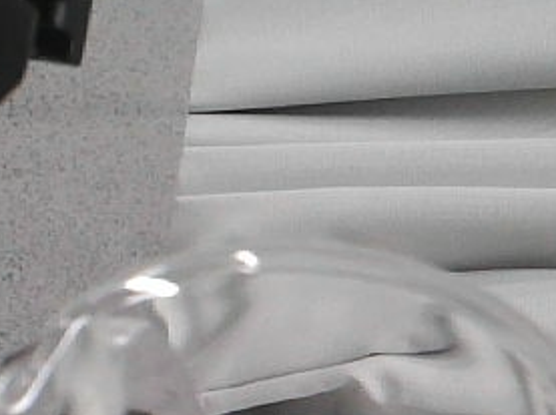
The depth of point column 181, row 229 is 586 millimeters.
In the comparison between point column 77, row 251 and point column 165, row 15, the closer to the camera is point column 77, row 251.
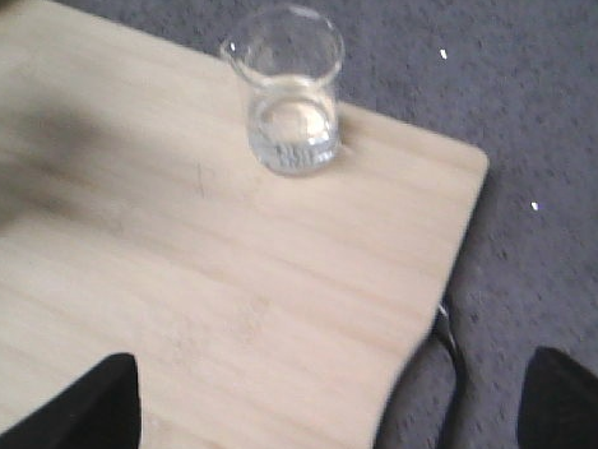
The depth of point column 446, row 240 is 280 millimeters.
In the comparison between point column 47, row 306 and point column 529, row 402, the closer to the camera is point column 529, row 402.
